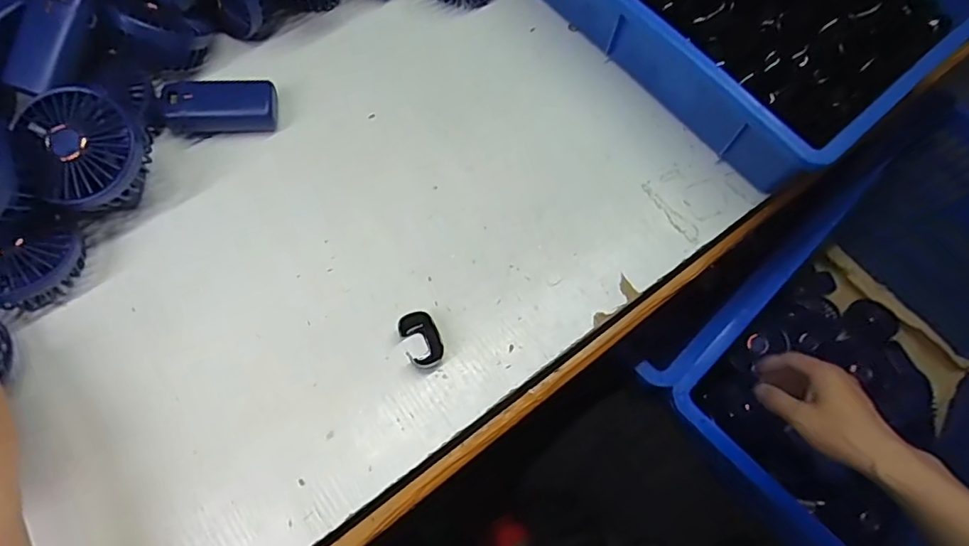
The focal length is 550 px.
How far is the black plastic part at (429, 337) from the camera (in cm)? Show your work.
Edges: (409, 312), (434, 365)
Physical size ≈ 4.5 cm
Size in the image = sqrt((434 - 409)^2 + (365 - 312)^2) = 59 px
Depth = focal length * physical size / size in the image = 550 * 4.5 / 59 = 41.9 cm
